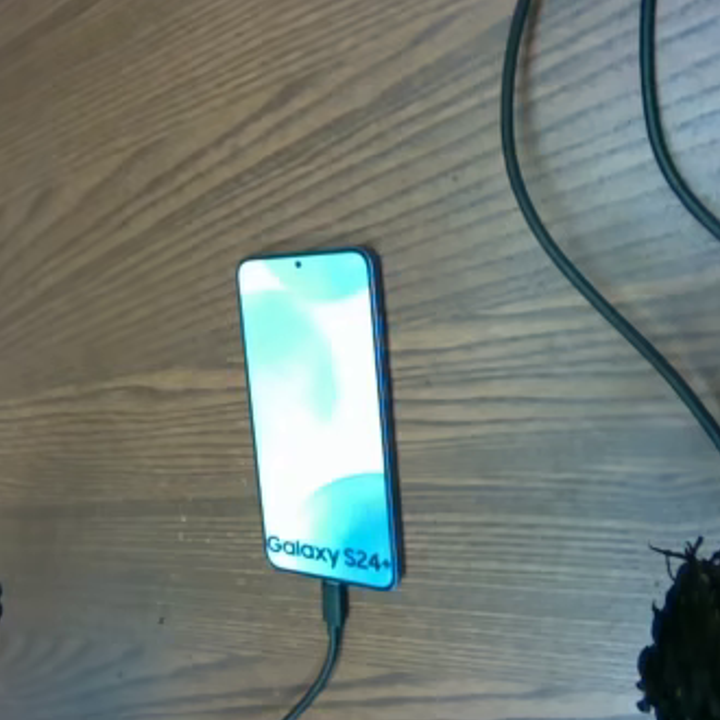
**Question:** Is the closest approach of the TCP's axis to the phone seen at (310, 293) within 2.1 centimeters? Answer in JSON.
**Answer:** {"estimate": false}

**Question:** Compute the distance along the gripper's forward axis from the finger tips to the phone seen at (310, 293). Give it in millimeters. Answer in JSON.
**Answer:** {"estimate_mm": 232}

